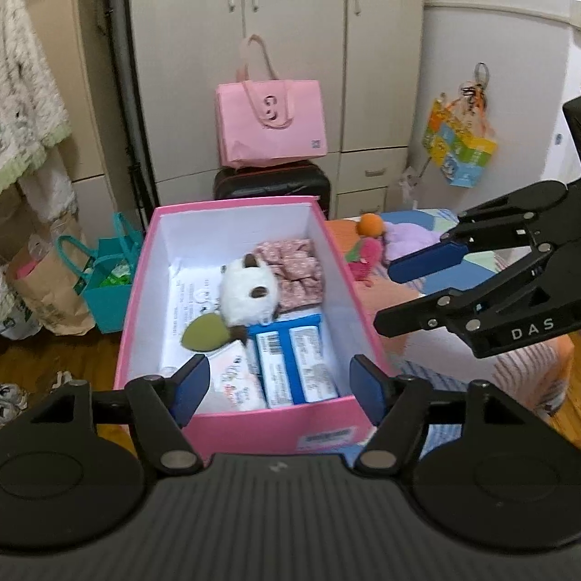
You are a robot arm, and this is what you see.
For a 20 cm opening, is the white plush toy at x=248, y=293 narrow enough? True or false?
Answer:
True.
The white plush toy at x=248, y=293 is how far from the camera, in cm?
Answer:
Approximately 36.4 cm.
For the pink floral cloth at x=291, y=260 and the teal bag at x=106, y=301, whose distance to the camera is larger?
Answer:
The teal bag.
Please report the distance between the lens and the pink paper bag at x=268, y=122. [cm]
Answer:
Approximately 93.3 cm.
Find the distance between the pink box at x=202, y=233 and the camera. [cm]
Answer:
Approximately 44.1 cm.
